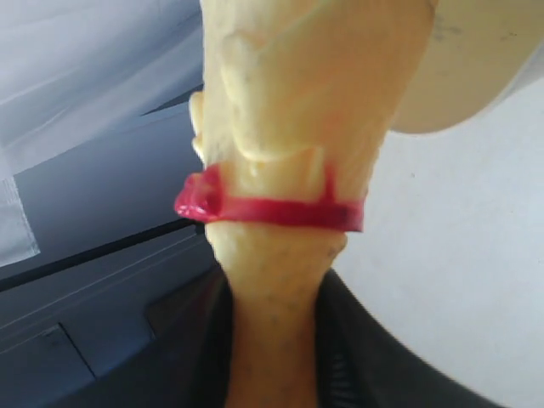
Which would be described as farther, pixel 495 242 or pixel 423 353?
pixel 423 353

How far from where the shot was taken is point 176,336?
80 millimetres

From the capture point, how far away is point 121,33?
55.5 cm

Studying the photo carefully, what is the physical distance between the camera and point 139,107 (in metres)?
0.74

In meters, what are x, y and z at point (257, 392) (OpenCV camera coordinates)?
(-0.003, 0.049, 0.098)

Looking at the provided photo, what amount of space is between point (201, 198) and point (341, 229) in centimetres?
3.4

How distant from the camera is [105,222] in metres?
1.04

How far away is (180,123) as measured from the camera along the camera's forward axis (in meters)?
0.99

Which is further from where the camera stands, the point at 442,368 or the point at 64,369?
the point at 64,369

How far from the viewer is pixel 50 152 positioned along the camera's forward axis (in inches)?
26.45

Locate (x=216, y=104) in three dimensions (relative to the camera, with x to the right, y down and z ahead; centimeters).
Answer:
(-1.3, -1.9, 10.1)

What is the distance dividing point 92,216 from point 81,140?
0.35 m

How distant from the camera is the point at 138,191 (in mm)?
1044

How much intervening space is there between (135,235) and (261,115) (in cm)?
70.9

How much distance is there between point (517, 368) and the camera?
0.35 meters

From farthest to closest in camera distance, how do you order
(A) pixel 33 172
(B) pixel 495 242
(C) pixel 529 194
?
(A) pixel 33 172 → (B) pixel 495 242 → (C) pixel 529 194

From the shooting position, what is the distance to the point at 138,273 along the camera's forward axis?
4.468ft

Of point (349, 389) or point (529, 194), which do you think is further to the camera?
point (529, 194)

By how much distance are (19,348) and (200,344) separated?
1440mm

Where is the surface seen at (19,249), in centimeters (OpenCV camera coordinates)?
(-41.5, 10.7, 69.6)

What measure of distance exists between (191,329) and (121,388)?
2.1 centimetres

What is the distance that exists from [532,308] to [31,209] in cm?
87.6

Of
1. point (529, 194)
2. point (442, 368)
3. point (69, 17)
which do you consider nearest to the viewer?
point (529, 194)
